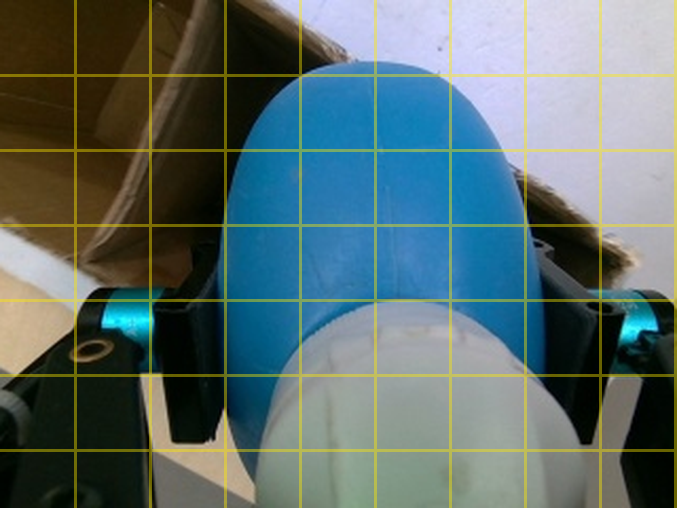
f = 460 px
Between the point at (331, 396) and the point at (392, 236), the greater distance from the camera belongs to the point at (392, 236).
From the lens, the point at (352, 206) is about eight centimetres away.
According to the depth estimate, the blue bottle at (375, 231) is eight centimetres from the camera.
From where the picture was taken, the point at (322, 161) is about eight centimetres away.
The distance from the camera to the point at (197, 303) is eight centimetres.
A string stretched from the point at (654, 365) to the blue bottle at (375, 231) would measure five centimetres.
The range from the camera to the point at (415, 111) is nine centimetres.
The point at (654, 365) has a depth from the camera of seven centimetres.
